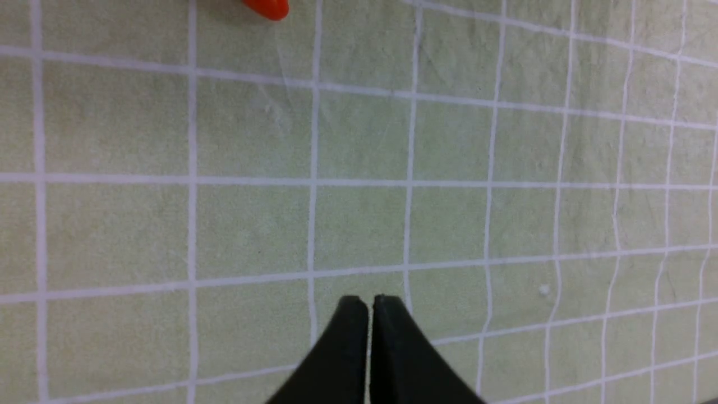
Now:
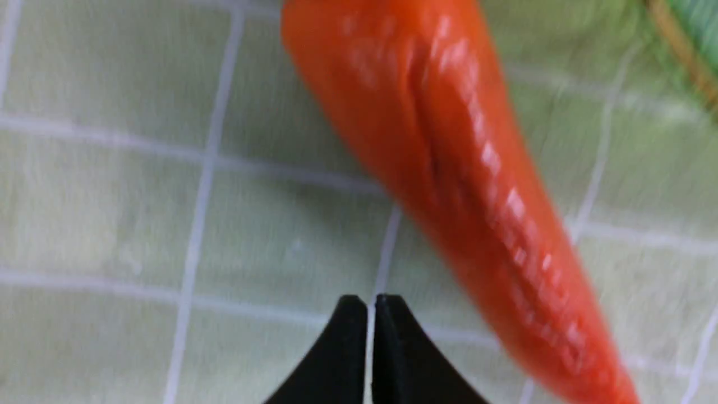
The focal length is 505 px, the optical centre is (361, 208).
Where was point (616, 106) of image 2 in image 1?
out of view
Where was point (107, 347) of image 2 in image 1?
out of view
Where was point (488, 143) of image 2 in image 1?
out of view
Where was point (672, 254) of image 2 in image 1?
out of view
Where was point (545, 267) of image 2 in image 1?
out of view
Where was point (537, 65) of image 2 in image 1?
out of view
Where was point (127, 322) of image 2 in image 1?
out of view
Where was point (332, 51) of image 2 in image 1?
out of view
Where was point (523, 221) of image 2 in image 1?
out of view
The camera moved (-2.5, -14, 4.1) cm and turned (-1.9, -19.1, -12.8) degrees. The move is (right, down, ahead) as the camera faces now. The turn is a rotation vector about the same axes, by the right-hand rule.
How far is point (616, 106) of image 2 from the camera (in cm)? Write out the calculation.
Same point in image 1: out of view, so can't triangulate
Estimated depth ≈ 13.3 cm
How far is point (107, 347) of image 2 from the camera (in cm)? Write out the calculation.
Same point in image 1: out of view, so can't triangulate
Estimated depth ≈ 12.9 cm
